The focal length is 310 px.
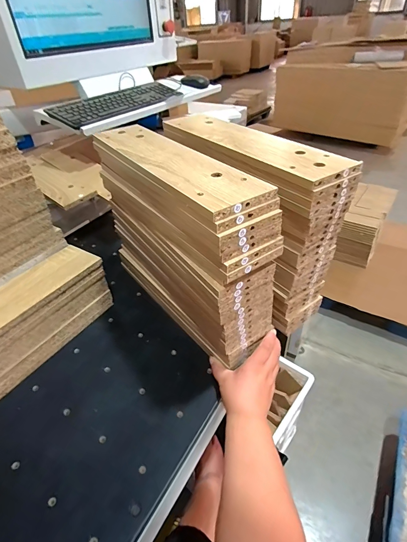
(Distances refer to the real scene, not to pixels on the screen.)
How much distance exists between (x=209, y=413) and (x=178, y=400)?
53mm

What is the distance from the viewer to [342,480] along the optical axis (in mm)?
1177

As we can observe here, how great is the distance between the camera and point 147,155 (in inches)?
17.93

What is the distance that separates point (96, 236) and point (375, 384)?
136.4cm

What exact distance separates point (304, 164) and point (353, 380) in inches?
52.71

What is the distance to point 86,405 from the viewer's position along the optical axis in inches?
18.49

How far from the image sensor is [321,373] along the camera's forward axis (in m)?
1.43

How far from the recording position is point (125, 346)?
1.793 ft

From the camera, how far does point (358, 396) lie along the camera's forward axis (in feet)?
4.56

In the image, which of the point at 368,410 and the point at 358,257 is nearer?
the point at 368,410

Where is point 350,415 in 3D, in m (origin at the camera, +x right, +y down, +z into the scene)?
(0.633, 0.622, 1.333)

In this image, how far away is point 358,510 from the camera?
110.0cm

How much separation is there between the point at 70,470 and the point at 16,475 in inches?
2.70

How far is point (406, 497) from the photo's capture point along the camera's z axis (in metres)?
0.94

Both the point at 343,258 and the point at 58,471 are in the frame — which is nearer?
the point at 58,471

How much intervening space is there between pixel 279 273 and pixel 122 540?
1.285 ft

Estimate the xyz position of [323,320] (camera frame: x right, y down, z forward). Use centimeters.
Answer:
(69.4, 28.6, 179.2)

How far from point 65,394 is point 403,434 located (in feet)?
3.88

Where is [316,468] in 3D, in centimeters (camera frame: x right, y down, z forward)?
(44.3, 77.9, 121.6)

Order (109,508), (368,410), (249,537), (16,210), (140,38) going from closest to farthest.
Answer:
(249,537), (109,508), (16,210), (140,38), (368,410)

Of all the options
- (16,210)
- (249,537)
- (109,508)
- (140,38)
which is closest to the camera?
(249,537)

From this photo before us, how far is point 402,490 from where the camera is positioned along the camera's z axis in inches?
37.48

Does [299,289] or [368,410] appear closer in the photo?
[299,289]
